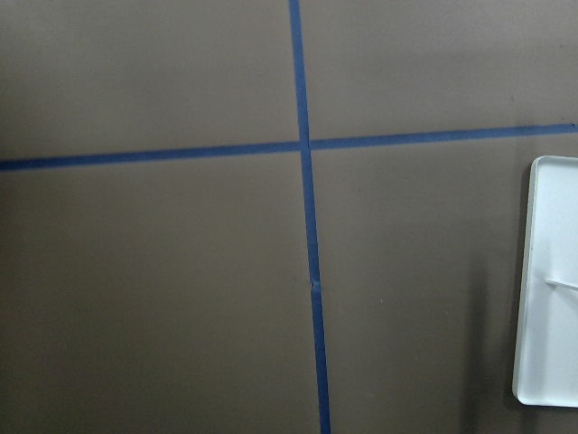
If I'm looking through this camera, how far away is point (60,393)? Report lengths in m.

0.388 m

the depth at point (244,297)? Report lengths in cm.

39.5 cm

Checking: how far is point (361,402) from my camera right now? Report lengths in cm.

40.1 cm

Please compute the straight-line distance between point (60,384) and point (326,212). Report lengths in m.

0.294 m

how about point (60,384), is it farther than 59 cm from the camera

no

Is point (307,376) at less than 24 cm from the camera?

no

